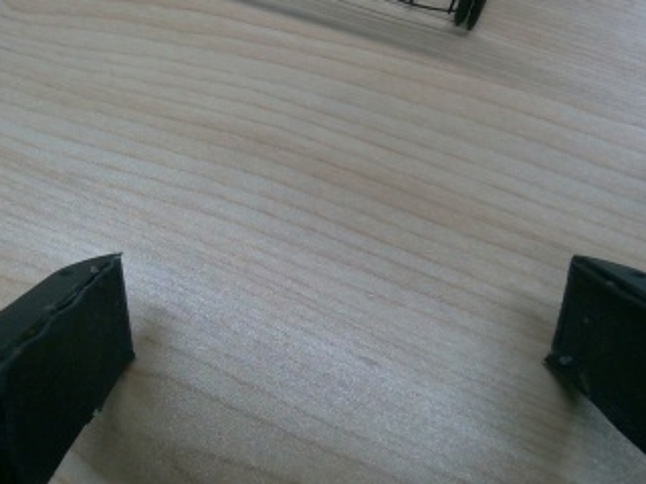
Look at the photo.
Work out how far the spot at pixel (110, 271) is from the camera's viewpoint. (Unit: centimetres) No need to be exact. Digits only.

7

Work out how far the spot at pixel (548, 394) is from the camera's viewpoint. (Unit: centimetres) No need to be exact. Digits only.

10

Work out how far the spot at pixel (546, 212) is from the camera's viewpoint. (Unit: centimetres) No need to be exact. Digits only.

12

Work out how far the spot at pixel (93, 33) is from the camera's viewpoint. (Unit: centimetres) No need to be exact. Digits only.

14

Work out how far the spot at pixel (366, 85) is from the camera's viewpoint. (Unit: centimetres) No need to be exact. Digits only.

13

Work out how far the spot at pixel (162, 359) is from the camera's viewpoint. (Unit: centimetres) No need to be exact. Digits only.

9

